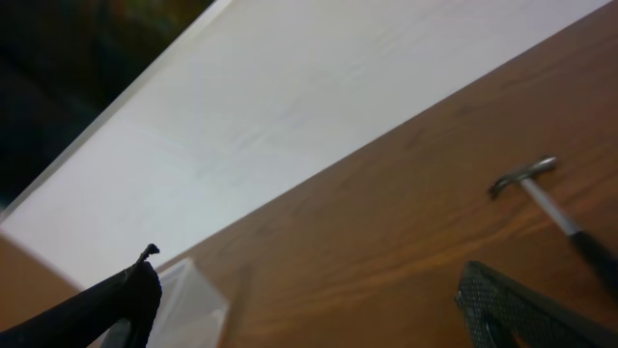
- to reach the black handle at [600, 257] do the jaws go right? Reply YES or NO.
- YES
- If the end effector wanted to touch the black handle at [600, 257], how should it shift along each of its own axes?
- right 20.5 centimeters, down 7.3 centimeters and forward 10.3 centimeters
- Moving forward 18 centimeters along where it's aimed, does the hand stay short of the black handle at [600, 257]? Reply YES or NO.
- NO
